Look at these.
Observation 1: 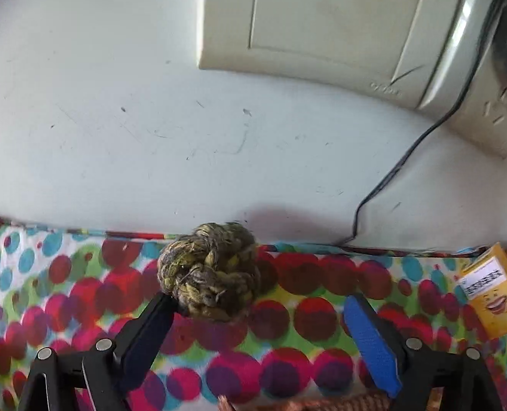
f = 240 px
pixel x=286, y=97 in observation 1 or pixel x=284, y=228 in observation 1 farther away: Pixel x=284, y=228 in observation 1.
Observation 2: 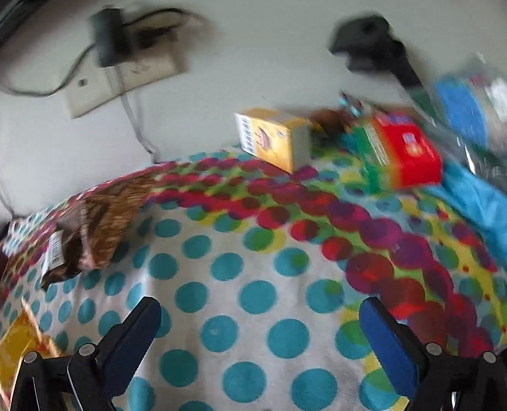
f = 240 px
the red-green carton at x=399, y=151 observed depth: 17.8cm.
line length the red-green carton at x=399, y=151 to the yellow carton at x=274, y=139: 12.0cm.
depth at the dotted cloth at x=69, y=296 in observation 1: 12.1cm.
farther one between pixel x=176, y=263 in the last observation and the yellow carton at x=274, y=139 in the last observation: The yellow carton at x=274, y=139 in the last observation.
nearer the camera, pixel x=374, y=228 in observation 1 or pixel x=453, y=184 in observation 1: Pixel x=453, y=184 in observation 1.
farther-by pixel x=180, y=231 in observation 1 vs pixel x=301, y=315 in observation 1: 2.3cm.
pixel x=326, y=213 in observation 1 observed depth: 13.9cm.
